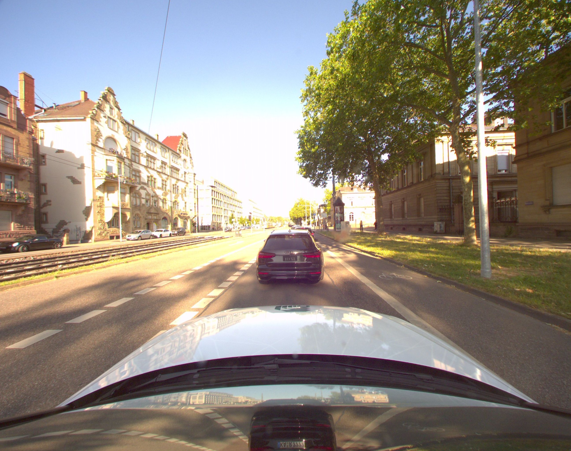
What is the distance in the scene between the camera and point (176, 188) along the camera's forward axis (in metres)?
48.2

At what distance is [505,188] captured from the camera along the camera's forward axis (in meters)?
20.3

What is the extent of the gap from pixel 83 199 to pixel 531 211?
4364cm

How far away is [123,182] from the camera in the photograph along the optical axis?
3143 cm

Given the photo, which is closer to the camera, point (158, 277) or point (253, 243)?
point (158, 277)

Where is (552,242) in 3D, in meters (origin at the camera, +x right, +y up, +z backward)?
(12.49, -0.85, -10.15)

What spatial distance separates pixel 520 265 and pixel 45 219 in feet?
146

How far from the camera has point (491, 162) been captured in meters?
20.5

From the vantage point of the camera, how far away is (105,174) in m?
29.2

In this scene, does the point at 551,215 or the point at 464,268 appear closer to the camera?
the point at 464,268

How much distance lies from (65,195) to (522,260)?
42.2 metres

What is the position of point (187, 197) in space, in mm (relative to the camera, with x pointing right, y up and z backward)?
(-25331, 6571, -53018)

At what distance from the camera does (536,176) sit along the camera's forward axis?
1215 centimetres

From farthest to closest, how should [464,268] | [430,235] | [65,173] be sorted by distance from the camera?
[65,173] → [430,235] → [464,268]

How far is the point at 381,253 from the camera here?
10.1 meters

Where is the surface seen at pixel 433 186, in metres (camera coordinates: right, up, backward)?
(14.21, 3.69, -21.07)

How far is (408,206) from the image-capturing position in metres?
25.8

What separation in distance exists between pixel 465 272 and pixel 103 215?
38.4m

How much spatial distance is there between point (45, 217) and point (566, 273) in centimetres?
4492

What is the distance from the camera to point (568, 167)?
428 inches

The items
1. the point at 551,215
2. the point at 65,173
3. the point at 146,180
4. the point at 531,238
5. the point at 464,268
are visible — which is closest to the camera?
the point at 464,268

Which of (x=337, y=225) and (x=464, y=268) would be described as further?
(x=337, y=225)

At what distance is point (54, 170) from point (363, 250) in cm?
3906
